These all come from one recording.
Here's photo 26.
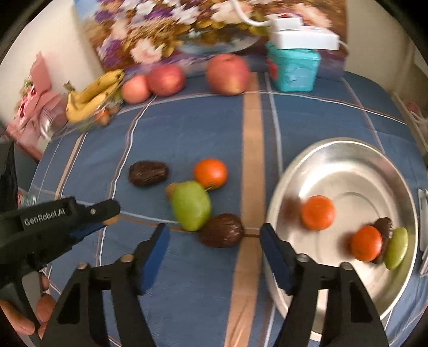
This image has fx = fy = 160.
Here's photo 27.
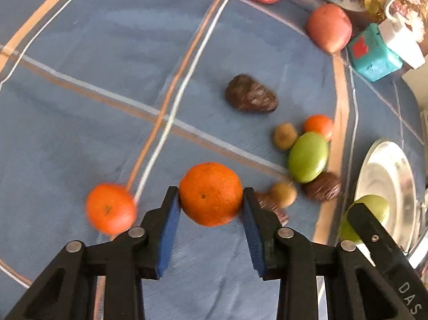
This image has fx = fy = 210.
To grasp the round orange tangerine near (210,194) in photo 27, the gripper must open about 3.3 centimetres.
